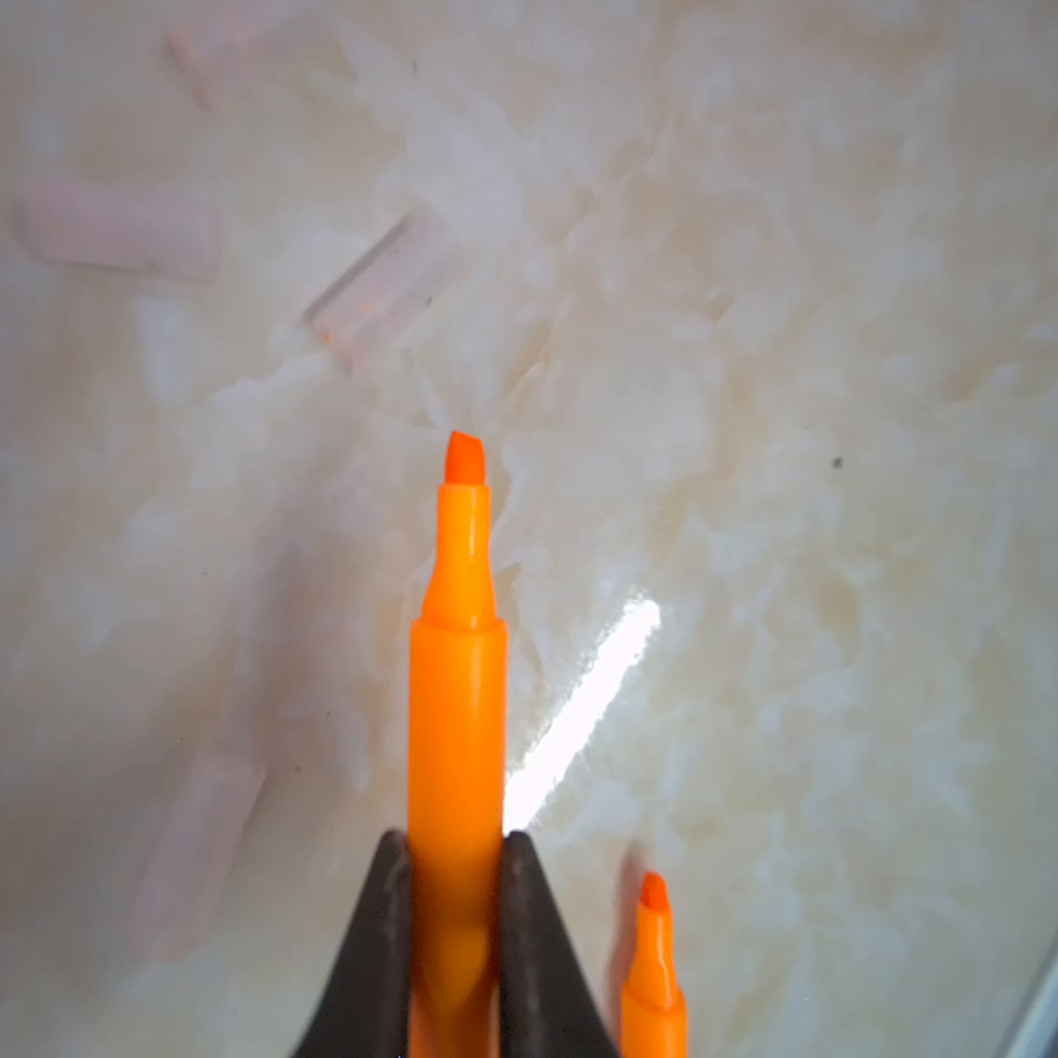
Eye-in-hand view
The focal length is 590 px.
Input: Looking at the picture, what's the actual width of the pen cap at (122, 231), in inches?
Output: 0.8 in
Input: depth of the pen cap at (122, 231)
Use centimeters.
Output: 13.9 cm
